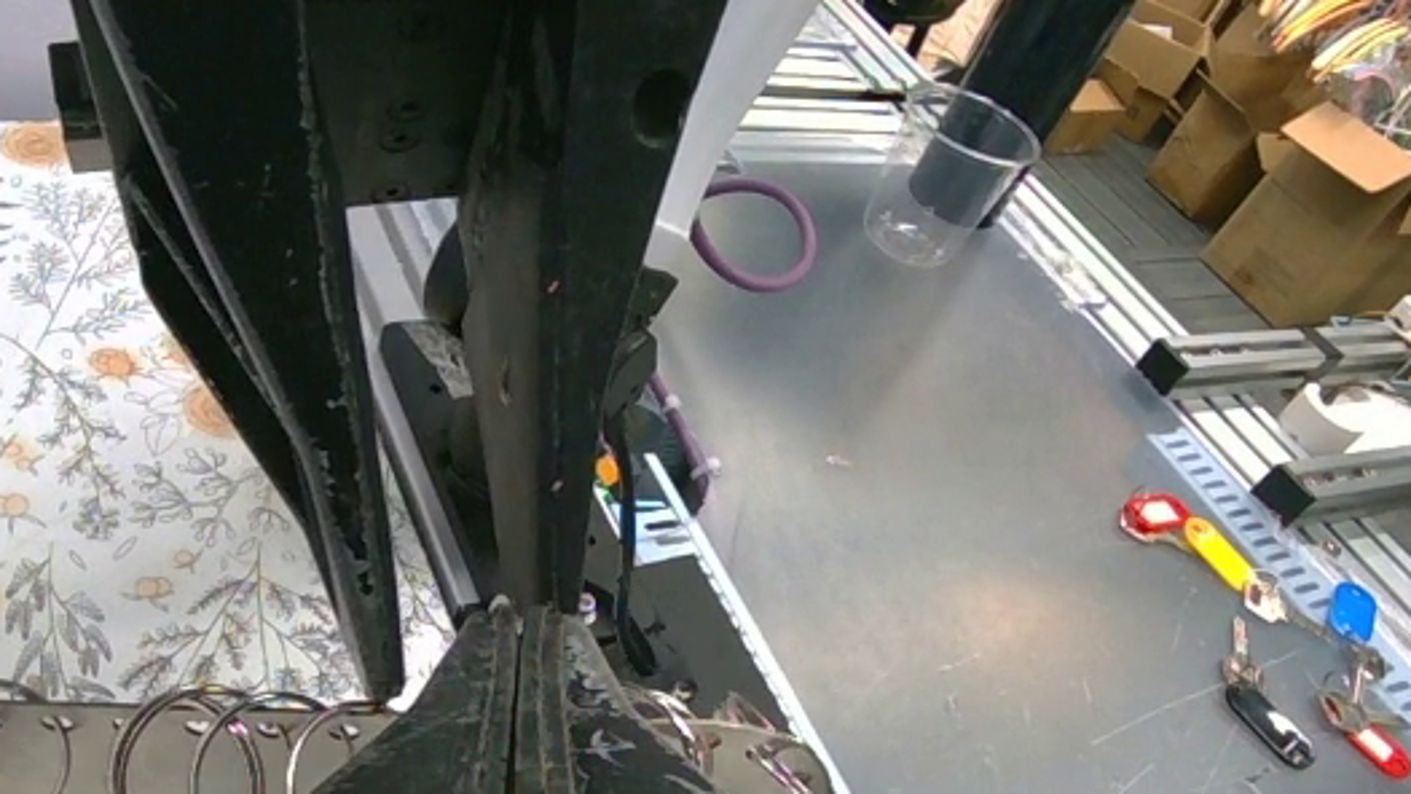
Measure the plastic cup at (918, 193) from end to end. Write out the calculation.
Actual span ≈ 11.3 cm
Edges: (876, 246), (993, 103)
Span in the image = sqrt((993 - 876)^2 + (246 - 103)^2) = 185 px
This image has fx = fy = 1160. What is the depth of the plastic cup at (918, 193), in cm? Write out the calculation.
Depth = focal length * actual span / span in the image = 1160 * 11.3 / 185 = 70.9 cm
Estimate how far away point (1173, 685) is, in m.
0.56
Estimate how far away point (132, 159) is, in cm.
14.9
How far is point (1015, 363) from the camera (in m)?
0.72
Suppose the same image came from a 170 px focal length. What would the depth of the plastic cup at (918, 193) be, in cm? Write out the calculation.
Depth = focal length * actual span / span in the image = 170 * 11.3 / 185 = 10.4 cm
